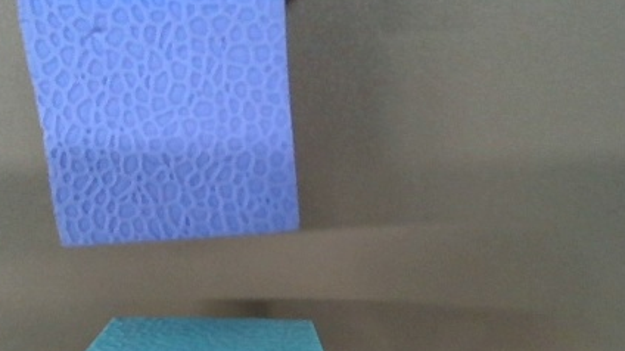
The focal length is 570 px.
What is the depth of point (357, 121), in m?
0.185
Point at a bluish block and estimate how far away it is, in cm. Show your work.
Position in the image: (159, 80)
Endpoints: (41, 122), (288, 97)
Size in the image = √((288 − 41)² + (122 − 97)²) = 248 px
Actual size ≈ 5.6 cm
Depth = focal length × actual size ÷ size in the image = 570 × 5.6 ÷ 248 = 12.9 cm
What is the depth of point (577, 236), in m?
0.193
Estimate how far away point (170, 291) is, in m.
0.207
